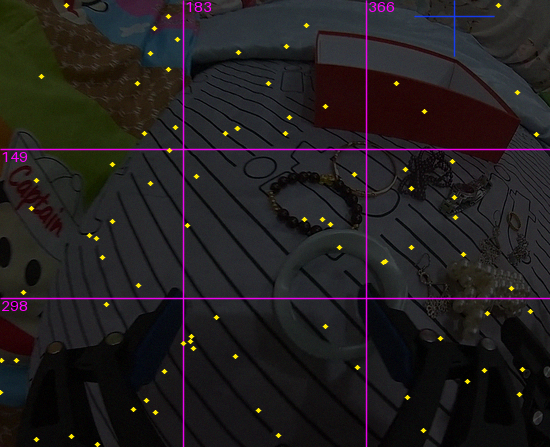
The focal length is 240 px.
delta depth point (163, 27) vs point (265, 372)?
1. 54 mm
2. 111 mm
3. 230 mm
3.
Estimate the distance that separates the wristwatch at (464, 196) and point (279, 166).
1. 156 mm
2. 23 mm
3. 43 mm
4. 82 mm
1.
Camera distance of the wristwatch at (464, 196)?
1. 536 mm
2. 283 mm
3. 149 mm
3.
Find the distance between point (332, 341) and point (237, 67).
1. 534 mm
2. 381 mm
2.
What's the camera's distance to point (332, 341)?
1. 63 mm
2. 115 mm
2.
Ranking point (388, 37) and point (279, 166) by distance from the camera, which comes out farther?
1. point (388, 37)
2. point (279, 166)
1.
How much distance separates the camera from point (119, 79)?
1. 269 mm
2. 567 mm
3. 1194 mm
1.
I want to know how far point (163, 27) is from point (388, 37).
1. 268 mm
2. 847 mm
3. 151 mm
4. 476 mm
4.
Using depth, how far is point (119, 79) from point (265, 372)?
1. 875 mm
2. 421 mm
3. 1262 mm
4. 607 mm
2.
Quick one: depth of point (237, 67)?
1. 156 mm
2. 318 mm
2.
